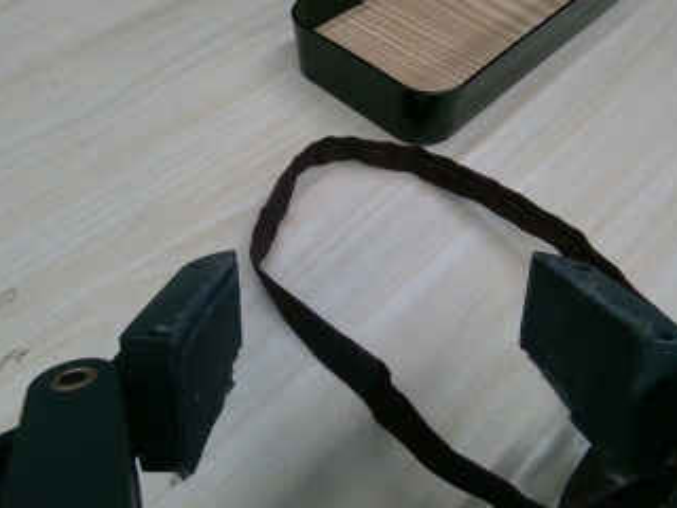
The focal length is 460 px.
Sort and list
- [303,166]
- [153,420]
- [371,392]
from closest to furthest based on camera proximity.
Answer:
1. [153,420]
2. [371,392]
3. [303,166]

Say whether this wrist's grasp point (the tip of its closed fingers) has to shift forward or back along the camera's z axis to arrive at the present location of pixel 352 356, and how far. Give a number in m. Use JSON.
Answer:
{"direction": "forward", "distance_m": 0.045}

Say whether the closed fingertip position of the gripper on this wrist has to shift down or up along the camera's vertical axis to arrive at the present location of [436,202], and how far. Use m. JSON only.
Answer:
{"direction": "up", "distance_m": 0.029}

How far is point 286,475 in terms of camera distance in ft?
0.46

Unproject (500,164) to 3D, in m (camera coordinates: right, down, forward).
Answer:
(0.073, -0.041, 0.206)

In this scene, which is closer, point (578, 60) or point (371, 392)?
point (371, 392)

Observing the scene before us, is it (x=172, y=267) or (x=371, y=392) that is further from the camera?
(x=172, y=267)

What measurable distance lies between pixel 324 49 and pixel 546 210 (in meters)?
0.12

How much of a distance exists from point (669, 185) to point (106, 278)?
23.9 cm

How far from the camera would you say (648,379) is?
6.8 cm

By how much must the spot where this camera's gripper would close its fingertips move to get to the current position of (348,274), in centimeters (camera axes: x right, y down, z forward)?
(-0.8, 0.1, 6.5)

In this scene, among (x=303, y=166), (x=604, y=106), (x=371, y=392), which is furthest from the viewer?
(x=604, y=106)

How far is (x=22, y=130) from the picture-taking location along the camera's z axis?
0.22 meters

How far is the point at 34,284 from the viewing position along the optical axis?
176 mm

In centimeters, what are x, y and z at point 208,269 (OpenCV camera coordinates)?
(-2.5, 0.3, 8.7)

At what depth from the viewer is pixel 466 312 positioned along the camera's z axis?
16.8 cm

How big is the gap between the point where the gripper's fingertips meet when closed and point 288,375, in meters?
0.06

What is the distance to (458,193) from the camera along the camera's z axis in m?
0.20

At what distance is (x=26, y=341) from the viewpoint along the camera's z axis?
164 millimetres

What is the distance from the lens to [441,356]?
0.523 ft

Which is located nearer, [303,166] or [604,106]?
[303,166]

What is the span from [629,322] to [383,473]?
3.72 inches

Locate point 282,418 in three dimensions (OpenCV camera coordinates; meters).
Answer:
(-0.018, 0.053, 0.149)

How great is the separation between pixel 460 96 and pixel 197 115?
0.12m

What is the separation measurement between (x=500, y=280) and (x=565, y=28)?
152mm

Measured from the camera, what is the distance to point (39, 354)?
161 mm

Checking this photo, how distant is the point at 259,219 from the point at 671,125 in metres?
0.20
